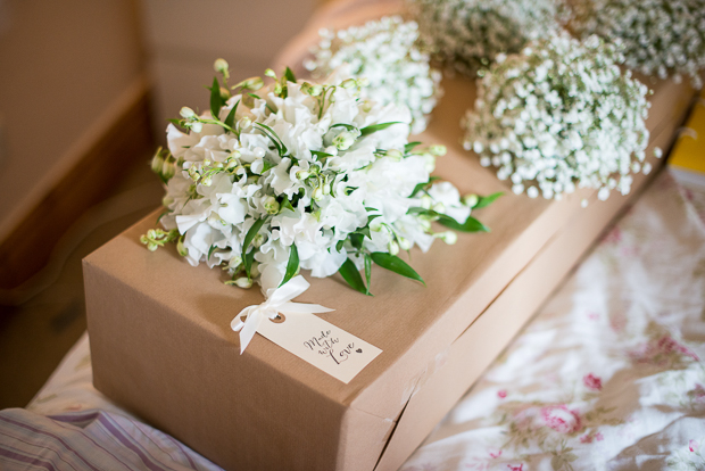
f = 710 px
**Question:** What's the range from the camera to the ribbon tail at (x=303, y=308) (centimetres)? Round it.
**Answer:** I'd say 47 centimetres.

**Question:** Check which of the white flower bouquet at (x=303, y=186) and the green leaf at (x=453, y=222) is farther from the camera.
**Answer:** The more distant is the green leaf.

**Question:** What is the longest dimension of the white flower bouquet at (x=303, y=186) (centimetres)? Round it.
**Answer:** Approximately 23 centimetres.

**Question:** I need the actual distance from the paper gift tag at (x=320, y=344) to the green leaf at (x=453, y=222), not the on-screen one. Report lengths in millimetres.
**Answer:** Roughly 163 millimetres in a straight line.

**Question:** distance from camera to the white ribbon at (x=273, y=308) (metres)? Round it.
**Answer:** Approximately 0.47 metres.

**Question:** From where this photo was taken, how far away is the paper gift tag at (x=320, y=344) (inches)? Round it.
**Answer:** It's about 18 inches away.

